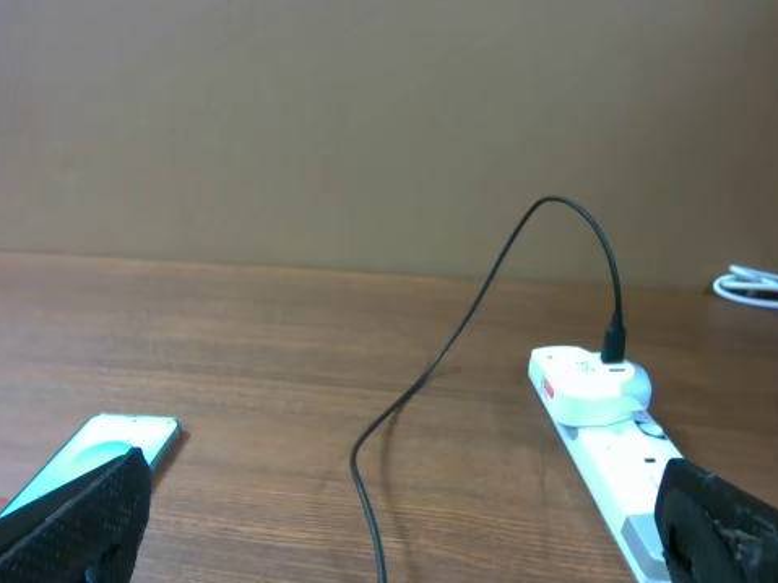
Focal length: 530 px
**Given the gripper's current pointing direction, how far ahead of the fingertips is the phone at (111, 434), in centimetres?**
21.5

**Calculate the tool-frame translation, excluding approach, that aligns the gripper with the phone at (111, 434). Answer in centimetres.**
left 20.4, then down 17.1

